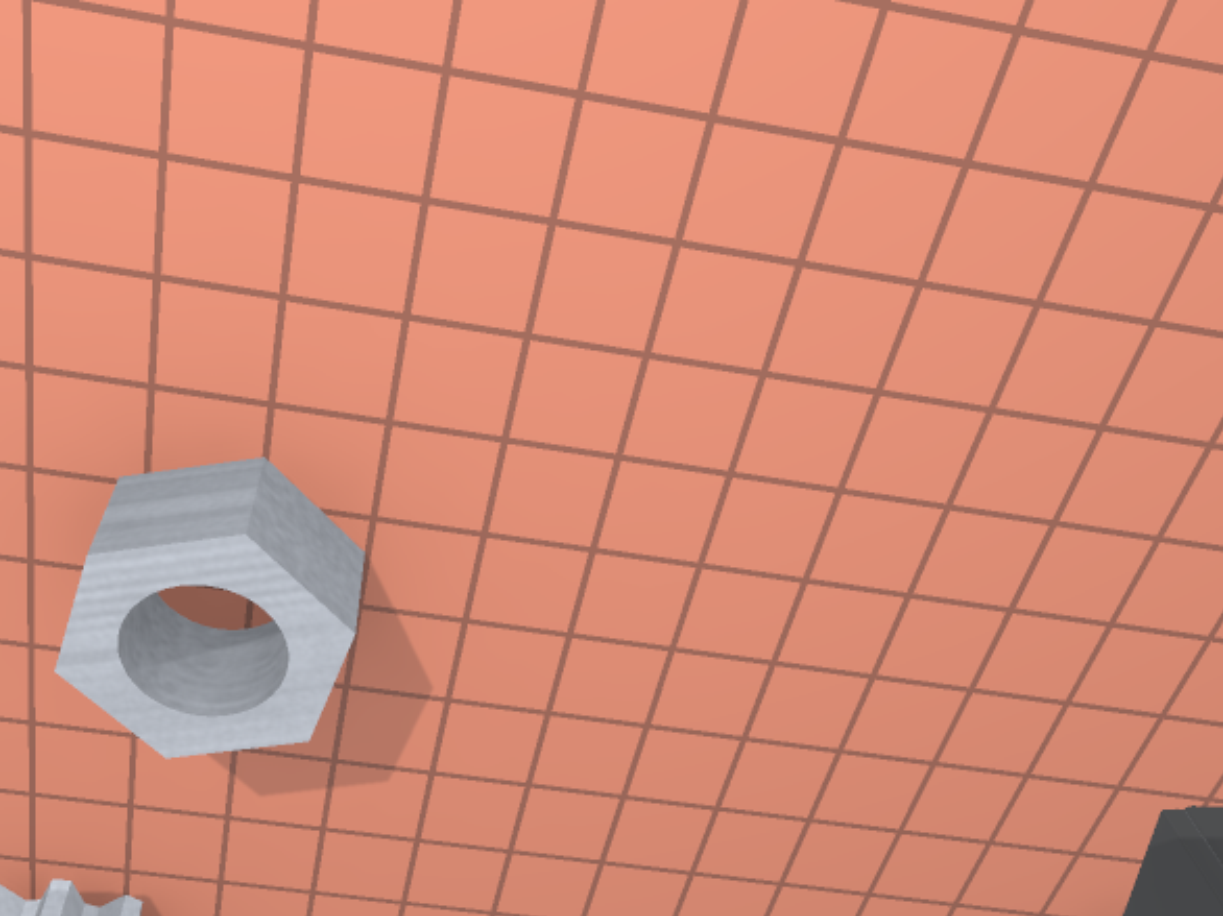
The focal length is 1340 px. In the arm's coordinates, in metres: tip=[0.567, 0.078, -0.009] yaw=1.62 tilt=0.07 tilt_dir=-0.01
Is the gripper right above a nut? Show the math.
Nut: pixel (188, 660)
Spot straight below the gripper: (449, 572)
Offset right in the picture ≈ -0.027 m
Offset up in the picture ≈ -0.008 m
Picture right, in the arm's axes = (cos(yaw), sin(yaw)) = (cos(1.62), sin(1.62)) = (-0.049, 0.999)
Picture up, in the arm's axes = (-sin(yaw), cos(yaw)) = (-0.999, -0.049)
Move = offset right * picture right + offset up * picture up = -0.027 * (-0.049, 0.999) + (-0.008) * (-0.999, -0.049) = (0.009, -0.027) m
Goal = tip + move = (0.567, 0.078) + (0.009, -0.027) = (0.576, 0.051) m
Distance to move = sqrt(0.009^2 + (-0.027)^2) = 0.028 m
Lined up (within 0.02 m)? 0.028 >= 0.02, so no
